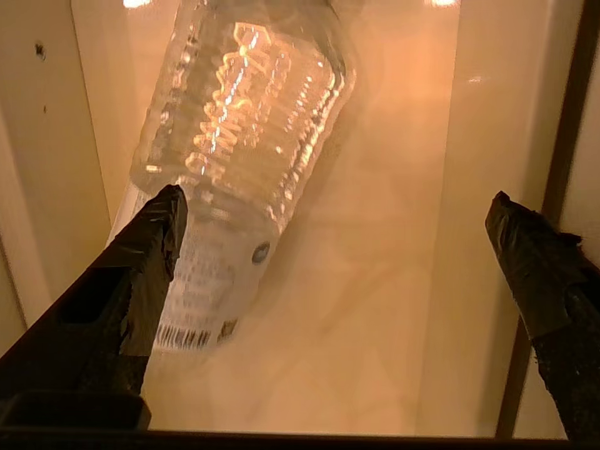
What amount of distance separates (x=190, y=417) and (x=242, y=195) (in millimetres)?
188

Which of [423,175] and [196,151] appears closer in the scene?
[196,151]

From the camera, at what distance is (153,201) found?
11.5cm

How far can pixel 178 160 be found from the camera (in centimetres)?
15.1

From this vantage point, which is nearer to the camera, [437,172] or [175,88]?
[175,88]

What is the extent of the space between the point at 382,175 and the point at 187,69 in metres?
0.115

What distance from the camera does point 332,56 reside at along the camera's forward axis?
0.527 feet

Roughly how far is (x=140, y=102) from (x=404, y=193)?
0.144 metres

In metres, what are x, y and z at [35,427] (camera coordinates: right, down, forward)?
(-0.034, 0.026, 0.050)

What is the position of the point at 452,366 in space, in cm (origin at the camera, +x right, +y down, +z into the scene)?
(8.2, 7.7, 21.4)

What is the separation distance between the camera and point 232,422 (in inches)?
10.69

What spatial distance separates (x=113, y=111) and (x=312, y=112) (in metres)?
0.098

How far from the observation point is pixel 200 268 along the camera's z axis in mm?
150

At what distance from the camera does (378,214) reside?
0.226m

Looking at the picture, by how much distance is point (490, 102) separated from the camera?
0.159 m

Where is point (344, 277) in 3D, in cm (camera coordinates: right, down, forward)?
(2.7, 3.2, 24.2)

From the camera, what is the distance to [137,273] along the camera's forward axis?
0.086 meters

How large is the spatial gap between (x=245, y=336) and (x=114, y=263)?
17.4 centimetres

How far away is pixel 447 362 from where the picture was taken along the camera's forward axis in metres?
0.221

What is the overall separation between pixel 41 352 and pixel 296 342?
0.202 meters
